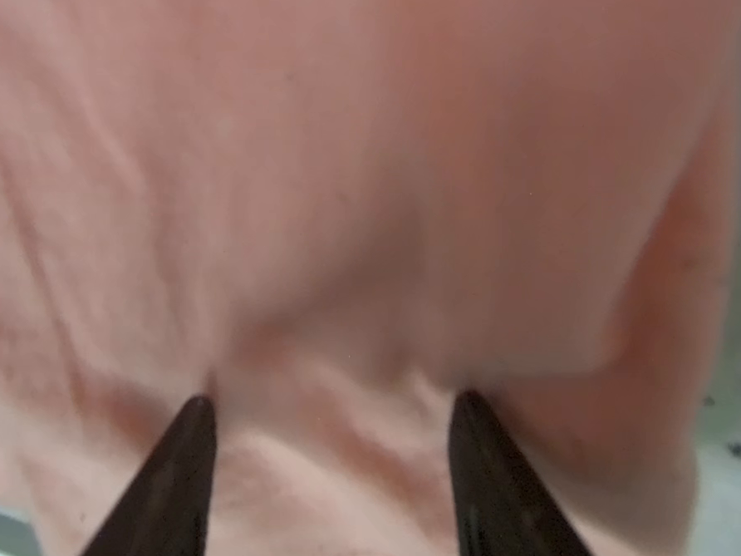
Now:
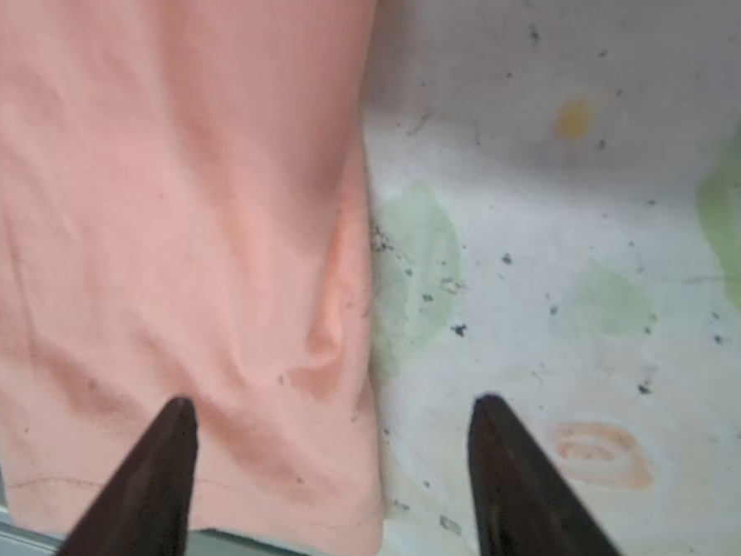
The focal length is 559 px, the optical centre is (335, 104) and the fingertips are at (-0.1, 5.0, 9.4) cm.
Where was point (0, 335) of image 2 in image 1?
[18, 370]
